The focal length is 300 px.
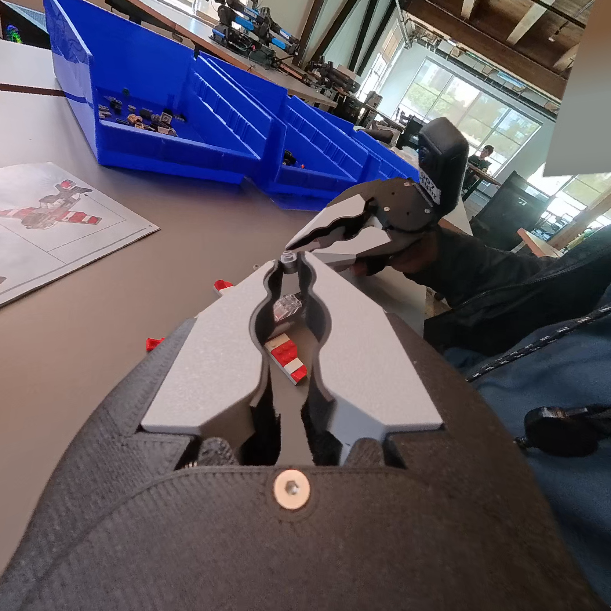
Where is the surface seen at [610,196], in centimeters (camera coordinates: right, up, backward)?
(460.9, 167.4, -464.9)

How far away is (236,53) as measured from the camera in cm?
188.2

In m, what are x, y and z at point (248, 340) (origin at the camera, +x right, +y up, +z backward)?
(-0.017, -0.010, -0.086)

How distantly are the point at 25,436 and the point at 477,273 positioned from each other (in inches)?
17.12

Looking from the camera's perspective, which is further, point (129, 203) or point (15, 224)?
point (129, 203)

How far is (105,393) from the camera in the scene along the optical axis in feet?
0.544

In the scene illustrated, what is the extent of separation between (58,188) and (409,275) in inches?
15.69

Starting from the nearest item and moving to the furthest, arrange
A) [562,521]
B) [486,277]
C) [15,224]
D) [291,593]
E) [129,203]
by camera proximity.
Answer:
[291,593] → [562,521] → [15,224] → [129,203] → [486,277]

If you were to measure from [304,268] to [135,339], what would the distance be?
140 millimetres

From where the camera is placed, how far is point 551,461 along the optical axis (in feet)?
0.664

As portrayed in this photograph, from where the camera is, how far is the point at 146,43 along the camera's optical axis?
17.35 inches

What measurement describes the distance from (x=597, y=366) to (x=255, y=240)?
0.319 m

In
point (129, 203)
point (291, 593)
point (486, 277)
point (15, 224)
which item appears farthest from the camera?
point (486, 277)

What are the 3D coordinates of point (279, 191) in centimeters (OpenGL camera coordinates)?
(-4.4, 18.7, -47.0)

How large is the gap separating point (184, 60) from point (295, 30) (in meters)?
5.509

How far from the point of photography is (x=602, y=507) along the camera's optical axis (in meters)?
0.176

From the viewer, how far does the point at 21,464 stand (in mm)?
131

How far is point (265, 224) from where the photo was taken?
39.1 centimetres

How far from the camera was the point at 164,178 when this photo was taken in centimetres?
35.4

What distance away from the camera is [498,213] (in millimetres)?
2330

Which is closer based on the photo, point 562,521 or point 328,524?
point 328,524

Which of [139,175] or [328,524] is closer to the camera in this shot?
[328,524]

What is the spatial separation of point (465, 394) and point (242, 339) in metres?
0.059
